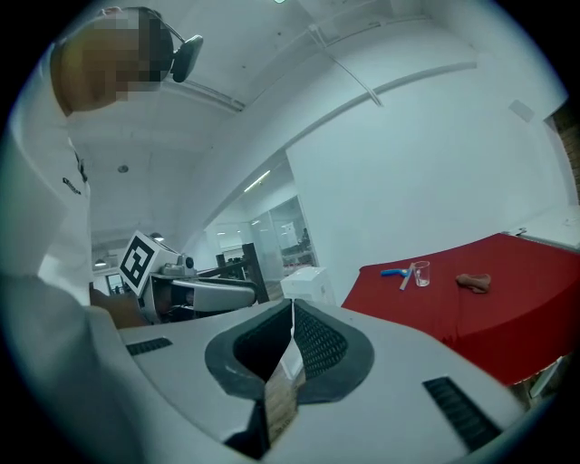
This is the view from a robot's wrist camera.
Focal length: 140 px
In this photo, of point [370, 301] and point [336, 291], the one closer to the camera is point [370, 301].
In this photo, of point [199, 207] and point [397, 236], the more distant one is point [199, 207].
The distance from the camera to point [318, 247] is 132.1 centimeters.
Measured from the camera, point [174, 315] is 12.2 centimeters away.
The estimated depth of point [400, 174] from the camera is 80.5 centimeters.
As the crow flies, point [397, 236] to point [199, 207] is 392.6 centimeters.
